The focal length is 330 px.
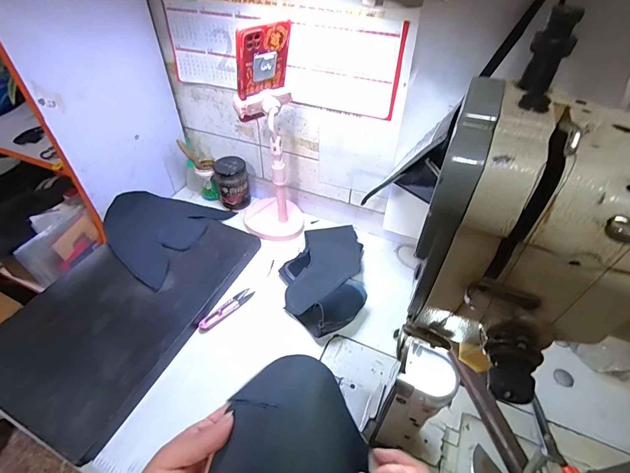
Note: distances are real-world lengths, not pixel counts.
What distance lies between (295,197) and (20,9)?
48.7cm

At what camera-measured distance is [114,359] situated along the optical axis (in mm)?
460

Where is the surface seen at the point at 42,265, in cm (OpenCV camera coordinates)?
(-47.1, 5.1, 57.8)

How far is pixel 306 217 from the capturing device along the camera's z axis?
2.295 feet

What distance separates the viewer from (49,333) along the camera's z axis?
48.2cm

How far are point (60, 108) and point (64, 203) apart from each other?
18.5 cm

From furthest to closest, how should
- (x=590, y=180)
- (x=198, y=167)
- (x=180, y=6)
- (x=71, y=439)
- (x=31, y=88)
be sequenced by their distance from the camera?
(x=198, y=167) → (x=180, y=6) → (x=31, y=88) → (x=71, y=439) → (x=590, y=180)

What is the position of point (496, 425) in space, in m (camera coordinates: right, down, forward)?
(0.226, 0.237, 0.418)

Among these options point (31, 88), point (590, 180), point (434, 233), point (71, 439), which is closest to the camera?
point (590, 180)

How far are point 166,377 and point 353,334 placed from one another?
279 millimetres

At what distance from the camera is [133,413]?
0.441 metres

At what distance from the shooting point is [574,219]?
0.406ft

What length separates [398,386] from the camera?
299 mm

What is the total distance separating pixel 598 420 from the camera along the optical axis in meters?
0.441

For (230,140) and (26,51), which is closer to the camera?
(26,51)

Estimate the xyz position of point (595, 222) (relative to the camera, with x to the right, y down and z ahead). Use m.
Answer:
(0.102, -0.005, 0.121)

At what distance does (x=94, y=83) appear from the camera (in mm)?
526

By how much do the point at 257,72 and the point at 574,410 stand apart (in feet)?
2.074

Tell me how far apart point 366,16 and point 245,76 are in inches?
7.28

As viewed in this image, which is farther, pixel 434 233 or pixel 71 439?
pixel 71 439

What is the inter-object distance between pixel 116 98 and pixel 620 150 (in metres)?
0.666

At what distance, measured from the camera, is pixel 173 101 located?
0.676 metres

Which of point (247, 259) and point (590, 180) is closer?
point (590, 180)
